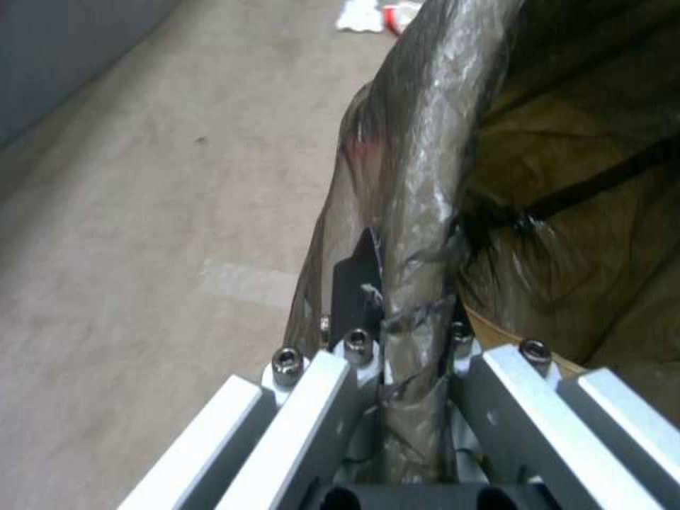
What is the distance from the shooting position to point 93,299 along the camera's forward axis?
0.487 m

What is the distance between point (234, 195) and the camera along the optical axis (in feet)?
1.909

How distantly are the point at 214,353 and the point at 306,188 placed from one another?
25.4 centimetres

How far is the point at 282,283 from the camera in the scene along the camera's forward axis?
0.505m

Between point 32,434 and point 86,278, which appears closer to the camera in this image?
point 32,434

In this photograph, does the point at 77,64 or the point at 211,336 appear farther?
the point at 77,64

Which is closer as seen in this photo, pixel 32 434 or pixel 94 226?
pixel 32 434

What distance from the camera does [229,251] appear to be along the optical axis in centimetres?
52.9

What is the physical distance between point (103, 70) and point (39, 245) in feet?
1.211

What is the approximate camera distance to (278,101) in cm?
70.3

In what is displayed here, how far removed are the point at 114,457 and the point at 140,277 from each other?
19.1 centimetres

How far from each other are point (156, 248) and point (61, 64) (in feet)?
1.326

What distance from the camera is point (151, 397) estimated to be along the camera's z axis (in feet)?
1.400

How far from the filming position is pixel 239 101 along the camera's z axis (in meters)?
0.704

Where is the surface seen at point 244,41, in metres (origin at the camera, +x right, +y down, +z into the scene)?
(-0.226, -0.385, 0.818)

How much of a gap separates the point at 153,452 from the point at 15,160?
52.3 centimetres

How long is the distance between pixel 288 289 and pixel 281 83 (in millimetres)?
391

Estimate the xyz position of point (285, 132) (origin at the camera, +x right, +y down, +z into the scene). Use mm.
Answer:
(-104, -179, 660)

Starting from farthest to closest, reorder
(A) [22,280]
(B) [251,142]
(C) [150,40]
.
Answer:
1. (C) [150,40]
2. (B) [251,142]
3. (A) [22,280]

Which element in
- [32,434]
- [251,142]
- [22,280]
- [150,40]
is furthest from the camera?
[150,40]

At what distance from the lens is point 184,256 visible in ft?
1.718

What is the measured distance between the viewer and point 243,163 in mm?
618

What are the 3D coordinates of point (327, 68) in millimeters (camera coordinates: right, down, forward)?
(-26, -314, 764)
